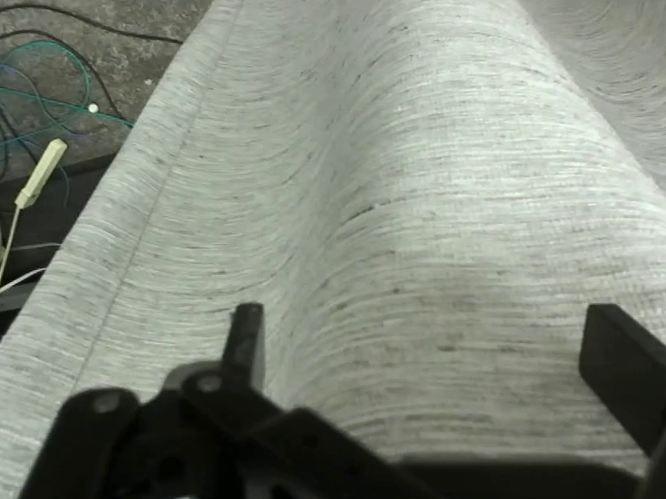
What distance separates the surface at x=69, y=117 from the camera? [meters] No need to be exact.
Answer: 1.5
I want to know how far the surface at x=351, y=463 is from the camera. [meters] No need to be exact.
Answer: 0.1
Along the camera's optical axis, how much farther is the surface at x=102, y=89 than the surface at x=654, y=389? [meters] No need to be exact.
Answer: 1.3
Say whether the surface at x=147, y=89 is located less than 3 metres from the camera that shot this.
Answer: yes
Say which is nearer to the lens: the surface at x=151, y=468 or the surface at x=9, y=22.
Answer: surface at x=151, y=468
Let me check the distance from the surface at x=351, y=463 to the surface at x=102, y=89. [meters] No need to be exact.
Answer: 1.6
